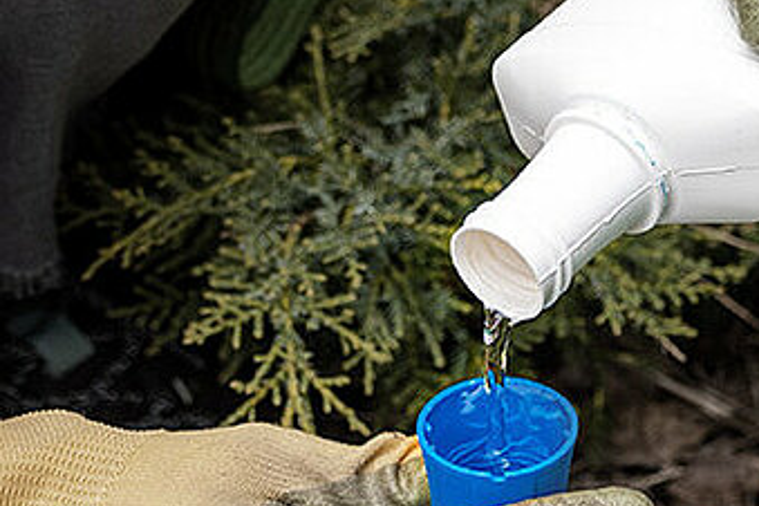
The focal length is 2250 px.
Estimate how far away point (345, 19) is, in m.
0.85
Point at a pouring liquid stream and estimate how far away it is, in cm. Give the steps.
Pixel: (502, 413)
Endpoints: (495, 312), (507, 473)
Apparent size = sqrt((507 - 495)^2 + (473 - 312)^2) = 161 px
True size ≈ 4.2 cm
Distance = focal length * true size / apparent size = 2250 * 4.2 / 161 = 58.7 cm
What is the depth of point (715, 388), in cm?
93.6
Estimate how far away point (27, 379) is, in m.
0.83
